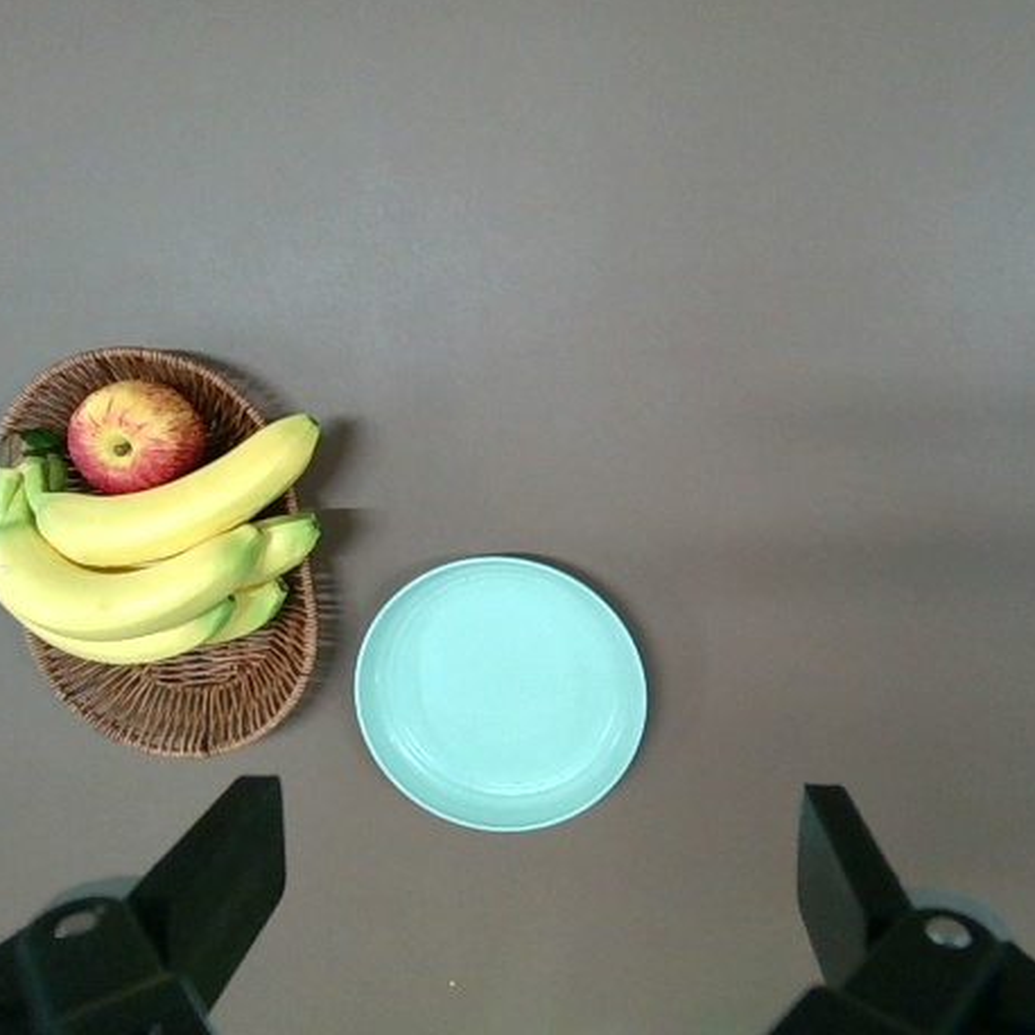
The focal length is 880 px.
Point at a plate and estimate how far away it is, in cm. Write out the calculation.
Location: (500, 692)
Endpoints: (355, 694), (647, 694)
Size in the image = 647 − 355 = 292 px
Real size ≈ 19.9 cm
Depth = focal length × real size / size in the image = 880 × 19.9 / 292 = 60.0 cm
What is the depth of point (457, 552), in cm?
59.9
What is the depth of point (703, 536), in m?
0.589
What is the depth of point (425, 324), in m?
0.570
